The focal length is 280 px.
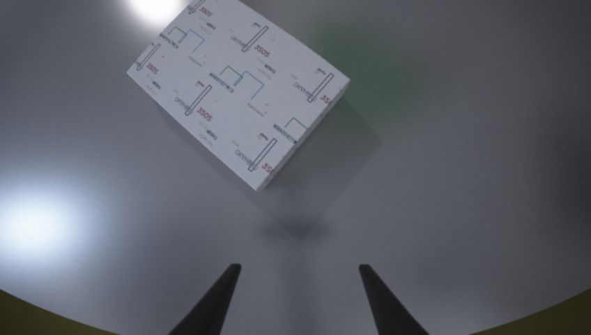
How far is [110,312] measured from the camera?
0.722ft

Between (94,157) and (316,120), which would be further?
(94,157)

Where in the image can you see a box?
[239, 85]

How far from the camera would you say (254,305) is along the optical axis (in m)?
0.223

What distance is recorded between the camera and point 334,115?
0.234 metres

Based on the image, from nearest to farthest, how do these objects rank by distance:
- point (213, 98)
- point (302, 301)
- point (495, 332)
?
point (213, 98)
point (302, 301)
point (495, 332)

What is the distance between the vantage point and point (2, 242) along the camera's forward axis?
22.1 centimetres

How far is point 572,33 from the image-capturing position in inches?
9.77

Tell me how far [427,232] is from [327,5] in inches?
9.05

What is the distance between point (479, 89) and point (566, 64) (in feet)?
0.634

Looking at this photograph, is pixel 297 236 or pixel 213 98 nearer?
pixel 213 98

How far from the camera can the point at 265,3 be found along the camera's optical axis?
24.1 centimetres

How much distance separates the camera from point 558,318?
0.906 m

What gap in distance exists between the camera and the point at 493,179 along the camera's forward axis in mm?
232

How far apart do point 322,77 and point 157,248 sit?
7.84 inches

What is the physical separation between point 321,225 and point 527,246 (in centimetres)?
23.4

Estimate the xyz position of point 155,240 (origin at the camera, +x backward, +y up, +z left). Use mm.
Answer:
(-226, -65, 124)

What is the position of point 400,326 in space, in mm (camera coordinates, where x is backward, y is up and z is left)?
(-82, -54, -36)
